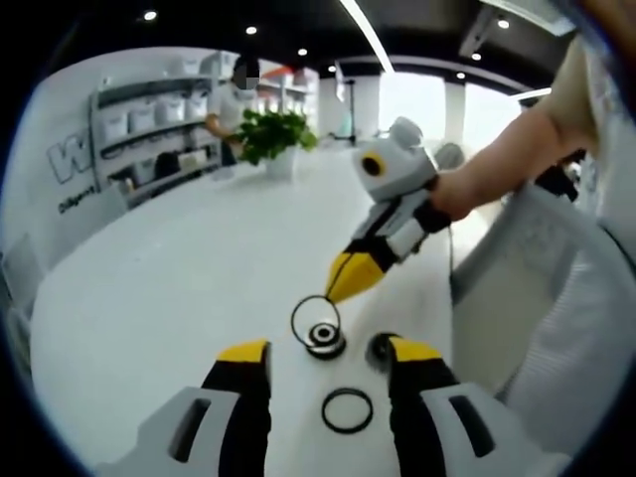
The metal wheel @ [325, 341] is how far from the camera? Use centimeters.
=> 19.1 centimeters
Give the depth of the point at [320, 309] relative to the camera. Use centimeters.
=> 25.2 centimeters
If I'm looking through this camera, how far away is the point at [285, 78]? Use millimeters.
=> 2683 millimeters
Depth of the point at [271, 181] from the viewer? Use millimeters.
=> 794 millimeters
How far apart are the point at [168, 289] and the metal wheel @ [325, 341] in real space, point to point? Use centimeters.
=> 27.4 centimeters
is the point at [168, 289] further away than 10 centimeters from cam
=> yes
